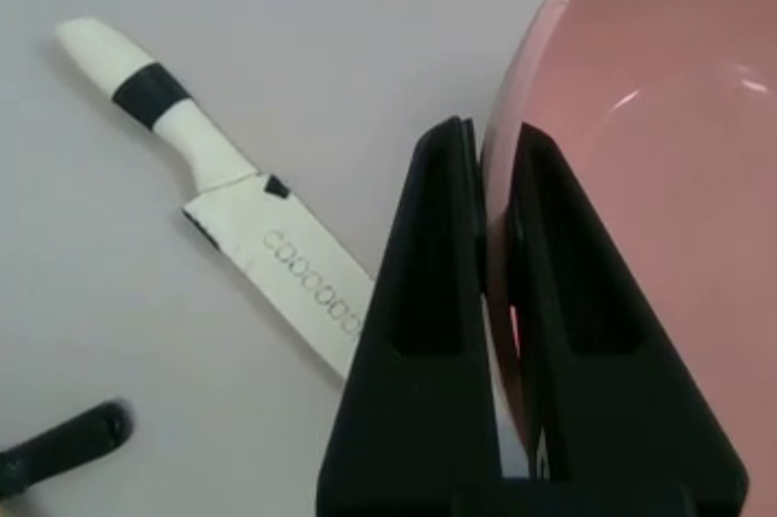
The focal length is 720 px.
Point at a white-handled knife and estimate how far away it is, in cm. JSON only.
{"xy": [252, 219], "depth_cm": 33.7}
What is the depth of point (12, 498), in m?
0.27
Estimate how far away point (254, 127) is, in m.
0.37
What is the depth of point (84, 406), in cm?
29.4
